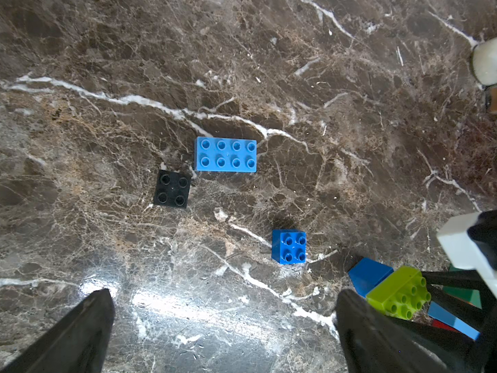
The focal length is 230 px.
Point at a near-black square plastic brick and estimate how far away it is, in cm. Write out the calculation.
Pixel: (173, 184)
Edge pixels: (156, 186), (188, 192)
Span in pixels = √((188 - 156)² + (192 - 186)²) = 33 px
Actual span ≈ 3.1 cm
Distance = focal length × actual span / span in pixels = 230 × 3.1 / 33 = 21.6 cm
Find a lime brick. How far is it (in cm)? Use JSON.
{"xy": [401, 295], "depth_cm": 23.1}
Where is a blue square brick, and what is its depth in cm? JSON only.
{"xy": [369, 272], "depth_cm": 27.4}
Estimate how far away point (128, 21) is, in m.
0.23
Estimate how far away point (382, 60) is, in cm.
31.8
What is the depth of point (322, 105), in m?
0.29
